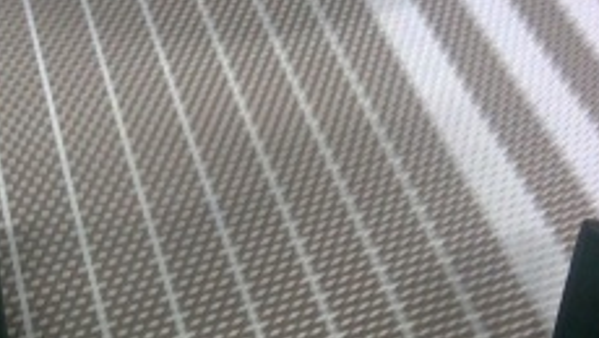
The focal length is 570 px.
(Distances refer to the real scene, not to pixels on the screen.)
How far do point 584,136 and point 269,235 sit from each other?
0.07 metres

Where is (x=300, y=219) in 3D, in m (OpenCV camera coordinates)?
(0.000, 0.010, 0.110)

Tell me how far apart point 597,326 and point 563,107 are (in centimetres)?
6.3

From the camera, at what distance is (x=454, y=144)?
12.3cm

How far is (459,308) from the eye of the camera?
4.17 inches

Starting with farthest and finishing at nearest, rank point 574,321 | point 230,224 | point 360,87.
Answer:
1. point 360,87
2. point 230,224
3. point 574,321

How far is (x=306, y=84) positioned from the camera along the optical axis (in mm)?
126

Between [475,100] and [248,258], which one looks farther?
[475,100]

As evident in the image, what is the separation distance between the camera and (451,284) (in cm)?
10.8

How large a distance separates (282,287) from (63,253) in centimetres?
4.1

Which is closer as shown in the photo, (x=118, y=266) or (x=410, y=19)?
(x=118, y=266)

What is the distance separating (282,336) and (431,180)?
1.75 inches

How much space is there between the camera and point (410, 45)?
135 mm

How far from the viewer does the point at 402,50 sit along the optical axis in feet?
0.44

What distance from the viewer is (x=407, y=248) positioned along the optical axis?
0.11 meters

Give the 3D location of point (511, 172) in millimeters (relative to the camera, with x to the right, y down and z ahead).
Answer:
(43, 1, 122)

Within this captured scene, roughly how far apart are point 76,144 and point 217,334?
1.89 inches

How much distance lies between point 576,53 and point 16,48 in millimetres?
127

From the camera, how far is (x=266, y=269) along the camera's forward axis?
104mm

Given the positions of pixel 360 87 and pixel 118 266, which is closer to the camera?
pixel 118 266

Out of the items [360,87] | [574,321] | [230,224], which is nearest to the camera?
[574,321]

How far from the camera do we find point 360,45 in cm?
13.3

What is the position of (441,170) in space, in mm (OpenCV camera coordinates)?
(28, 1, 120)
